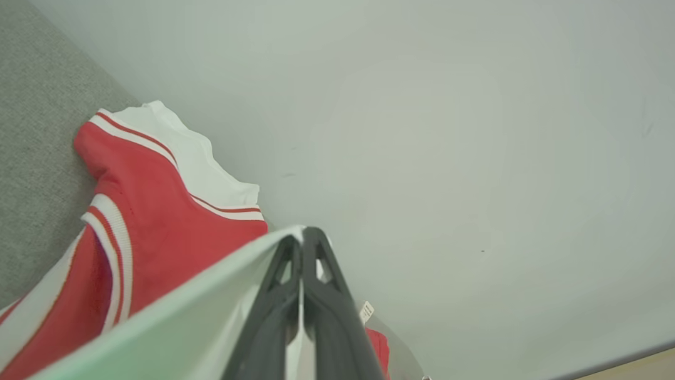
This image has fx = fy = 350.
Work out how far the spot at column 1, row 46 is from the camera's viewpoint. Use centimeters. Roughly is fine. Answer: 19
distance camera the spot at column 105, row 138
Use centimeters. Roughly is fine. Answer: 22
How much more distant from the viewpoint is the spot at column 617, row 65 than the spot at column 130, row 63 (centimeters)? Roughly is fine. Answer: 12
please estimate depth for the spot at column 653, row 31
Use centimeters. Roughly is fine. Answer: 50
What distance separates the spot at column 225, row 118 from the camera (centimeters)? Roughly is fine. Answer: 46
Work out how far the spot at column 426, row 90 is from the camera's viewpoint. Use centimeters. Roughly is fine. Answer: 49
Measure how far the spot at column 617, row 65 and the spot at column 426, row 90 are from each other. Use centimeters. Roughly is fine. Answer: 27
